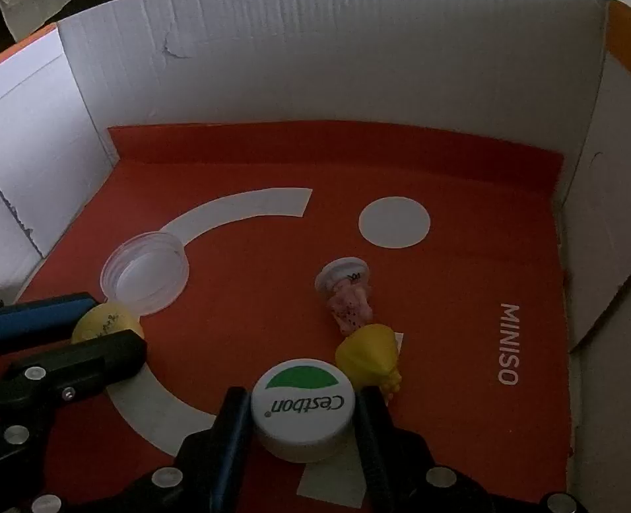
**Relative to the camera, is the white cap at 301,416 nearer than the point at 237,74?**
yes

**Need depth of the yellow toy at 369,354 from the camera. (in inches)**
4.7 in

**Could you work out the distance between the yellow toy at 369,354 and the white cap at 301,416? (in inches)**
1.1 in

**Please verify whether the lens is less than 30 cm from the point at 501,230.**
yes

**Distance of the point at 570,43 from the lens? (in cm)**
12.4 cm

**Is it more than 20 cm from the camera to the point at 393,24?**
no

